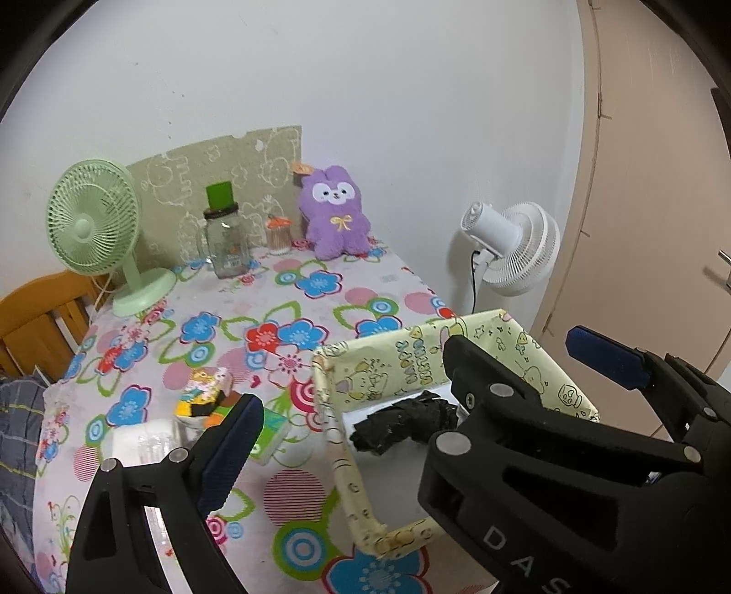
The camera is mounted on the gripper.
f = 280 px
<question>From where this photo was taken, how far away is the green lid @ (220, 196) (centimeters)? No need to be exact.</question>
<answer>43 cm from the camera.</answer>
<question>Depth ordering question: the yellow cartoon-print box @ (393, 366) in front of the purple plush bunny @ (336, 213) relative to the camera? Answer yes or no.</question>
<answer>yes</answer>
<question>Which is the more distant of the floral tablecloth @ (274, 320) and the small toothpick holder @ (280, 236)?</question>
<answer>That would be the small toothpick holder.</answer>
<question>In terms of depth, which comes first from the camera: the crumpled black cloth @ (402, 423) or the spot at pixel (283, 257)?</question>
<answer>The crumpled black cloth @ (402, 423), it seems.</answer>
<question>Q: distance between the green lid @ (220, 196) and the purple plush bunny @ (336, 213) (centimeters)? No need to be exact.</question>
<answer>roughly 23 cm</answer>
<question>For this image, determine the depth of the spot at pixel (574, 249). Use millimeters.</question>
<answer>Somewhere near 914 mm.</answer>
